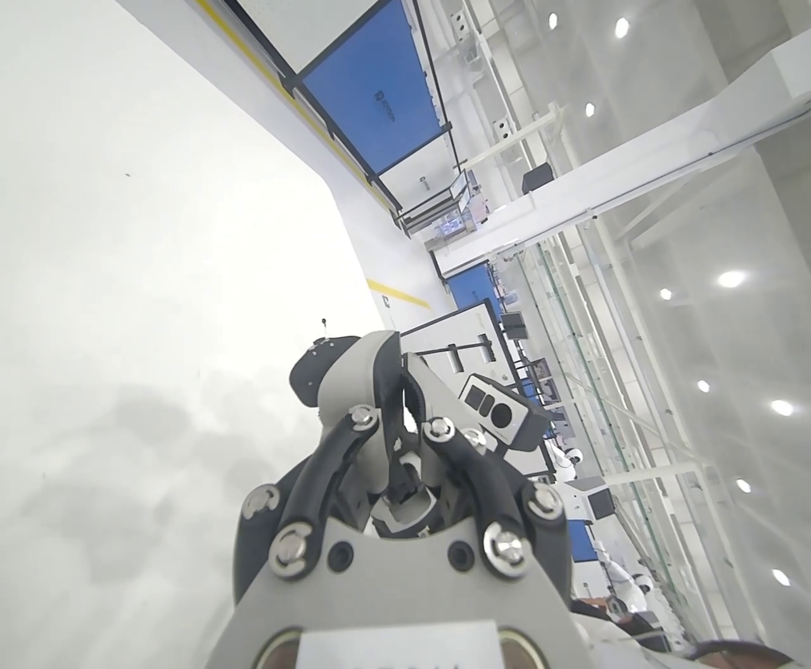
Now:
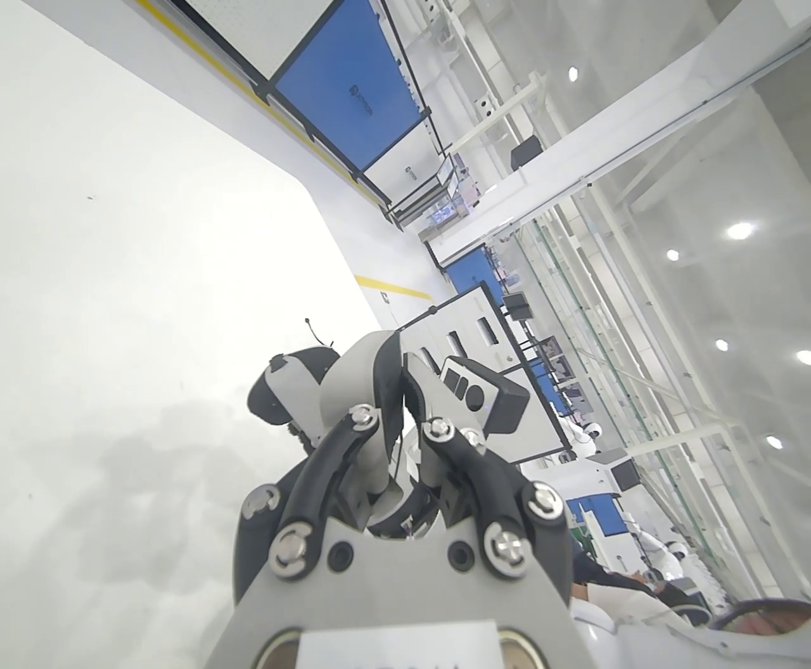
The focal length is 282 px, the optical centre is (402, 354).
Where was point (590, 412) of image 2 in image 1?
[571, 437]
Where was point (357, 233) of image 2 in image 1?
[364, 235]
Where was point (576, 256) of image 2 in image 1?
[574, 283]
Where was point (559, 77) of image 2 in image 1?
[576, 111]
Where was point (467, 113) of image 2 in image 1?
[484, 132]
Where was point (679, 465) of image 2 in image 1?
[652, 499]
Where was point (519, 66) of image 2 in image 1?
[540, 95]
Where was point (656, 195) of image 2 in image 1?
[656, 235]
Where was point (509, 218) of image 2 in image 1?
[515, 239]
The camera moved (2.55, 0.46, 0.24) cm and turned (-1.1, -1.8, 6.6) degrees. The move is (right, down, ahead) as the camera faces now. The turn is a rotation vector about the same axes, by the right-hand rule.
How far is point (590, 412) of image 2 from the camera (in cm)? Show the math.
Same point in image 1: (571, 437)
Lens distortion: small
Corrected for the turn = (571, 437) rotated by (1.1, 1.8, -6.6) degrees = (591, 412)
Disparity in x = 591 − 590 = 1 px, too small to triangulate
Depth ≈ 449.6 cm
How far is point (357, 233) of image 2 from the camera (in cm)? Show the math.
Same point in image 1: (364, 235)
Lens distortion: small
Corrected for the turn = (364, 235) rotated by (1.1, 1.8, -6.6) degrees = (359, 234)
Disparity in x = 359 − 357 = 2 px, too small to triangulate
Depth ≈ 242.2 cm
